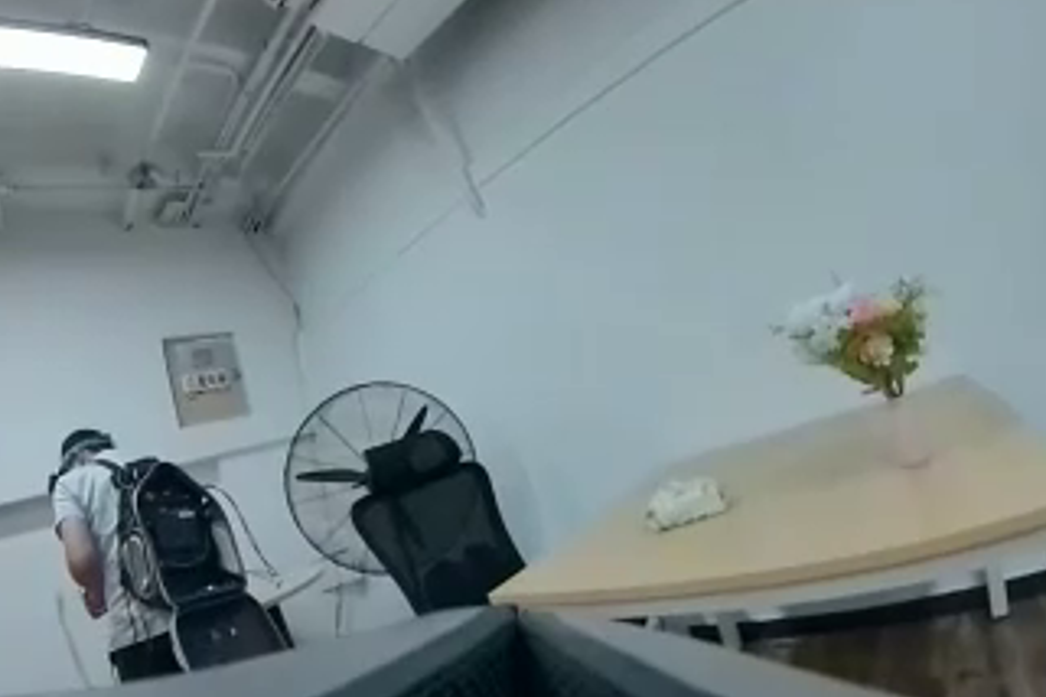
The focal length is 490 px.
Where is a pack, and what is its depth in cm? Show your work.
Position in the image: (682, 499)
Edge pixels: (647, 508), (724, 497)
Apparent span = sqrt((724 - 647)^2 + (508 - 497)^2) = 78 px
Real span: about 15.9 cm
Depth = focal length * real span / apparent span = 490 * 15.9 / 78 = 99.9 cm
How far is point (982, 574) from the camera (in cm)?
116.1
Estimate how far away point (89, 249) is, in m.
2.222
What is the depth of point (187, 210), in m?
2.563
